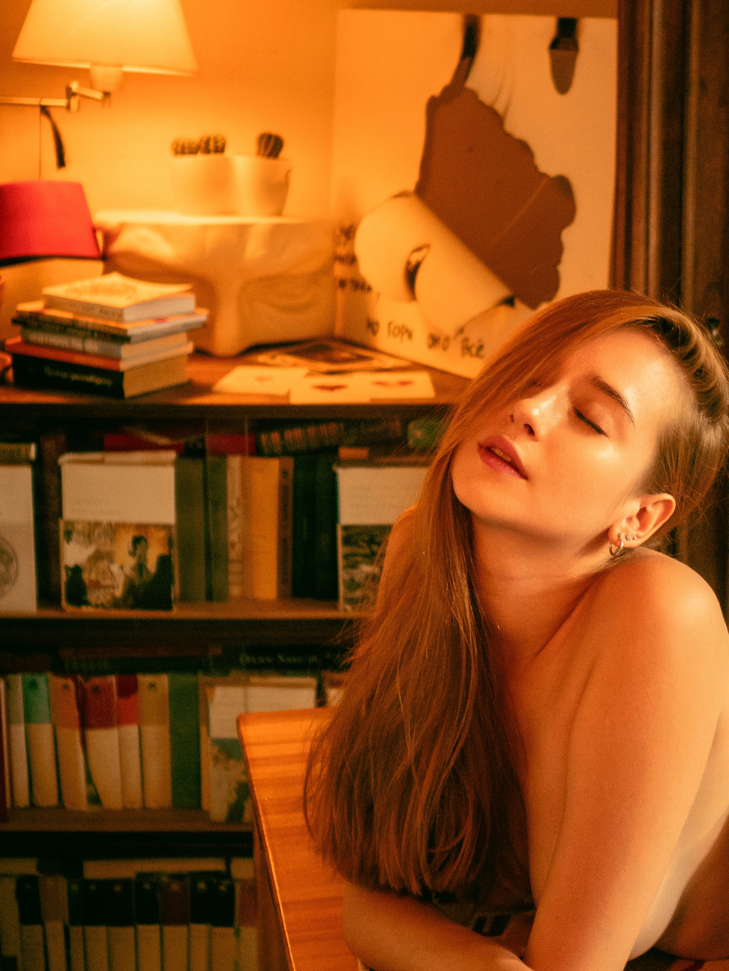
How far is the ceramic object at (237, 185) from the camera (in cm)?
256.1
